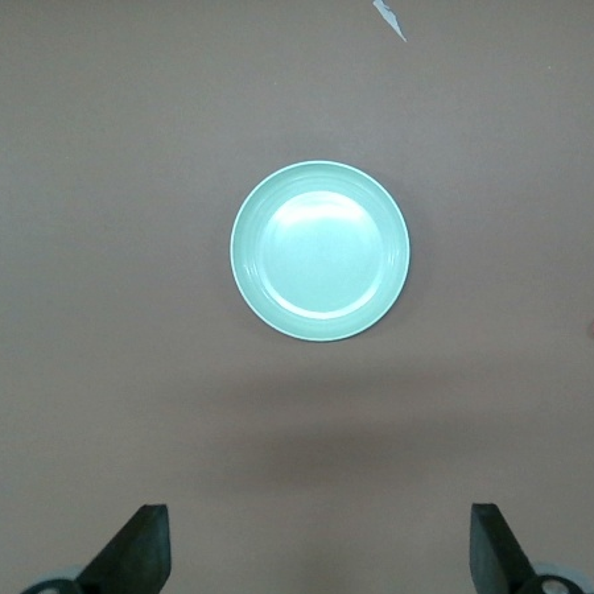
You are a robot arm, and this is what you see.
[request] Along the tool's pointing axis, how far past the tip is the green plate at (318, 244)?
1: 43.2 cm
2: 87.6 cm
[reply] 1
[request] How should the TCP move vertically in its camera image, up or down, to point straight at the green plate?
1: down
2: up
[reply] 2
[request] Relative to the hand, does the green plate fall on the left or right?
1: left
2: right
[reply] 1
